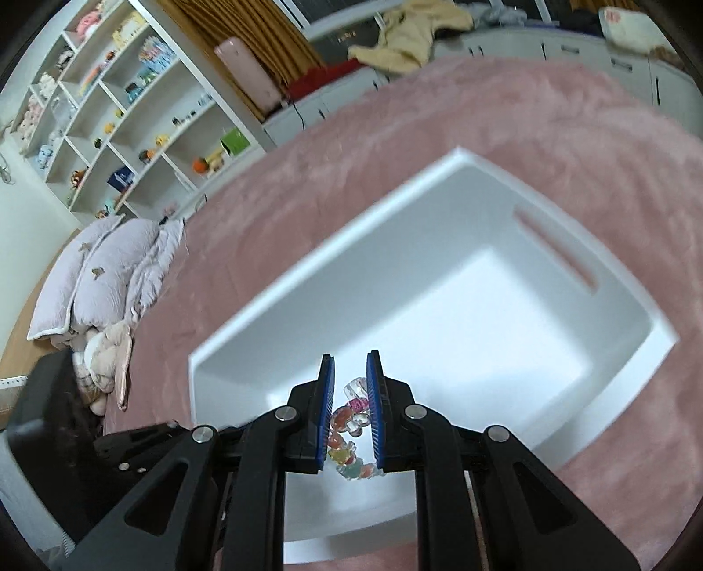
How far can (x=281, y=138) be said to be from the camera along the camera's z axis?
130.4 cm

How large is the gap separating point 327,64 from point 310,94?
0.517m

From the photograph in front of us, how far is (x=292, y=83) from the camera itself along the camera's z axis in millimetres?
1299

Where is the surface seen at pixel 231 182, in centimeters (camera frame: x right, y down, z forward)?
(-51.4, -47.0, 100.5)

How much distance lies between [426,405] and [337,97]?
154.3cm

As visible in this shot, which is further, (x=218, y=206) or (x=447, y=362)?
(x=218, y=206)

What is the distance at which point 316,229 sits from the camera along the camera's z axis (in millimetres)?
366

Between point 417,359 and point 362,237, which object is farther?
point 417,359

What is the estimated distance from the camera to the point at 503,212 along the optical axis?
164 mm

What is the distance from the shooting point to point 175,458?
0.050m

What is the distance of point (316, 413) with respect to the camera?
0.080 meters

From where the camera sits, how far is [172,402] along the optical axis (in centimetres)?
35.5

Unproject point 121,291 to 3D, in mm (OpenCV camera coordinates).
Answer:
(-795, 0, 679)

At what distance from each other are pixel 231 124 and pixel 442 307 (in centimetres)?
123.1

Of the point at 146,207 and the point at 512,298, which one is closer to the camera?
the point at 512,298

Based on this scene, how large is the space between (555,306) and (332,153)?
58.1cm

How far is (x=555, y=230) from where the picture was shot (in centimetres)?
11.8
